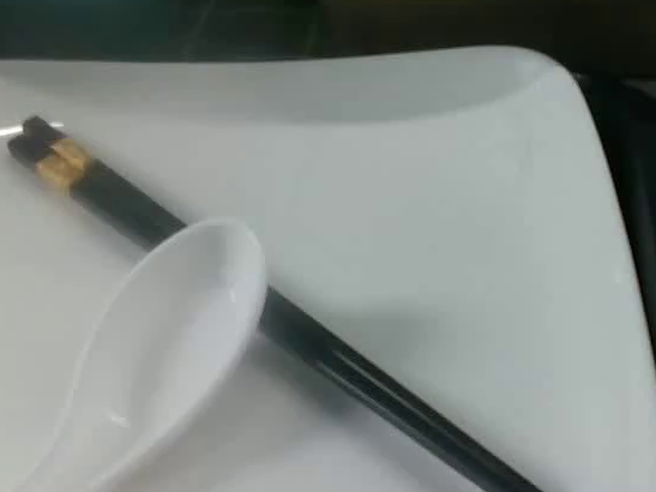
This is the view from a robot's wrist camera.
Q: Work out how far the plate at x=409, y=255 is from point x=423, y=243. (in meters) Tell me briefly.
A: distance from the plate at x=409, y=255 to point x=423, y=243 is roughly 0.007 m
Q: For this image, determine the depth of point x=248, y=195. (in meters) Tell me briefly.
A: In camera coordinates, point x=248, y=195 has a depth of 0.365 m.
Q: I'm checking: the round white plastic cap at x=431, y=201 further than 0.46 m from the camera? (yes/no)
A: I can't tell, because I don't see any round white plastic cap.
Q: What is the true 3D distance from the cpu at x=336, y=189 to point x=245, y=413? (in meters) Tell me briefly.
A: I can't tell, because I don't see any cpu.
